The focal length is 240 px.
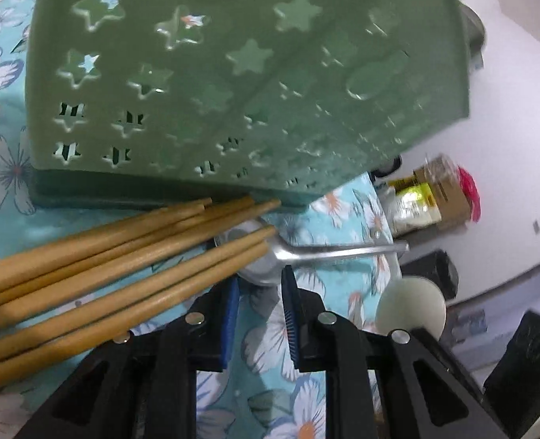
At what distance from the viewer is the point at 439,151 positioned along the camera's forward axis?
1673mm

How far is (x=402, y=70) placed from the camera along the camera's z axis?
6.8cm

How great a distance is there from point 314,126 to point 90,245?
0.094 m

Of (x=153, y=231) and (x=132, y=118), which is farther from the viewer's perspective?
(x=153, y=231)

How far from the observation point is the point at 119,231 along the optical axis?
0.238 ft

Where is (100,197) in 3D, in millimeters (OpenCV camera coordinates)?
(-67, -8, 79)

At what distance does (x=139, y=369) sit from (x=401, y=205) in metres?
1.637

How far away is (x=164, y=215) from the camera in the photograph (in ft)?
0.286

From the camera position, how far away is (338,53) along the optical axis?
0.190 feet

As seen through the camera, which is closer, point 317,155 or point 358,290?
point 317,155

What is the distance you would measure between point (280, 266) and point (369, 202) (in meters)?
0.198

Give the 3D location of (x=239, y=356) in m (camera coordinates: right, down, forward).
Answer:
(-0.013, 0.061, 0.095)

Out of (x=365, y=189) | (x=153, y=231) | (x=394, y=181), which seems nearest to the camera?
(x=153, y=231)

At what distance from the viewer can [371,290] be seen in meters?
0.201

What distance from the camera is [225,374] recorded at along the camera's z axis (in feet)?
0.283

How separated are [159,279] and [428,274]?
1.636 m

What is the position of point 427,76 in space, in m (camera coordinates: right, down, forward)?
(0.066, -0.058, 0.071)

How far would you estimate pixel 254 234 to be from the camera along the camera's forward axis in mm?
116

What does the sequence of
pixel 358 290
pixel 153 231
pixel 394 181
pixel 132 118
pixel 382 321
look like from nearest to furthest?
pixel 132 118, pixel 153 231, pixel 382 321, pixel 358 290, pixel 394 181

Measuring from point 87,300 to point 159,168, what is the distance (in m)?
0.057

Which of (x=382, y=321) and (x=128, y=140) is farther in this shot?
(x=382, y=321)

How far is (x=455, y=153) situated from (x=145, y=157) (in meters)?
2.260

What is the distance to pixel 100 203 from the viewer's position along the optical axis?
3.08 inches
